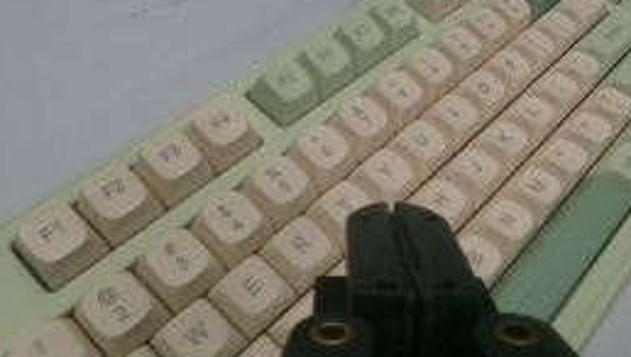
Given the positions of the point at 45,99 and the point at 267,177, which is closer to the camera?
the point at 267,177

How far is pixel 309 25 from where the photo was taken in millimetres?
256

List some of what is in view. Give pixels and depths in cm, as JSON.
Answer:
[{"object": "keyboard", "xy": [502, 84], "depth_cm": 20.0}]

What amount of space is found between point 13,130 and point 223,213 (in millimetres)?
110

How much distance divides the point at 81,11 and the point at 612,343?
0.26 metres

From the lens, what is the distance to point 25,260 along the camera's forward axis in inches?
5.58

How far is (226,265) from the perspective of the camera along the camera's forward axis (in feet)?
0.48

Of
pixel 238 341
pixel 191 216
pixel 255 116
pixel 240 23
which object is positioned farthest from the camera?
pixel 240 23

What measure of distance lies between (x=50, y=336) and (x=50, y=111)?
0.12 meters

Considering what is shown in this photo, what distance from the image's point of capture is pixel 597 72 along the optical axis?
0.676 feet

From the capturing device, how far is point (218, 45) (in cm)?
24.2

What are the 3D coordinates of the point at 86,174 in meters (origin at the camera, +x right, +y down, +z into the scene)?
(-0.066, -0.001, 0.155)

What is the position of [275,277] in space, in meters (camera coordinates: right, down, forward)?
(-0.011, 0.027, 0.141)

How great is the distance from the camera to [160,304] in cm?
13.4

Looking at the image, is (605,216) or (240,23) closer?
(605,216)

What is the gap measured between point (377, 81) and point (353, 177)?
0.04m

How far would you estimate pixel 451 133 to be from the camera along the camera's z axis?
0.18m

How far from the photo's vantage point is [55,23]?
24.3 centimetres
